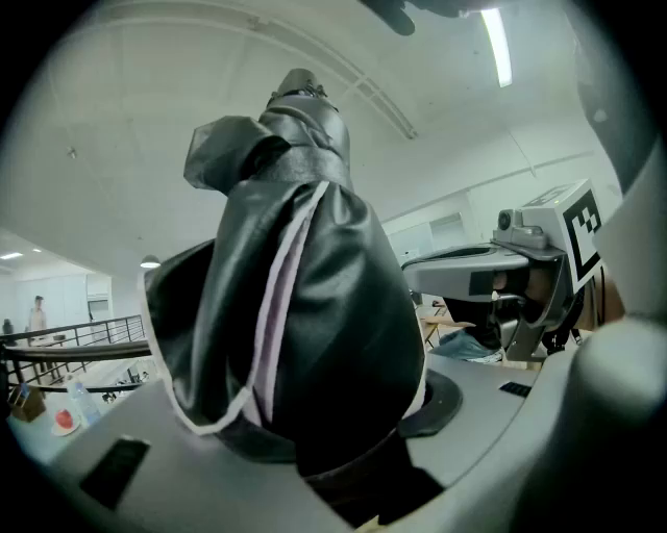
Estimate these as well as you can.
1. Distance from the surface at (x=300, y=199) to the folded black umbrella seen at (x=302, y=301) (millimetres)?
49
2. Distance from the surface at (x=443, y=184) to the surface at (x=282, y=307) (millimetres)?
3049
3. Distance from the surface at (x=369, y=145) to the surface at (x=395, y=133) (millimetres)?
534
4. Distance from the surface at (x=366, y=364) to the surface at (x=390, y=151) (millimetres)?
3535
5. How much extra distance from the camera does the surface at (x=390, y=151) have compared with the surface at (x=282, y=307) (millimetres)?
2476
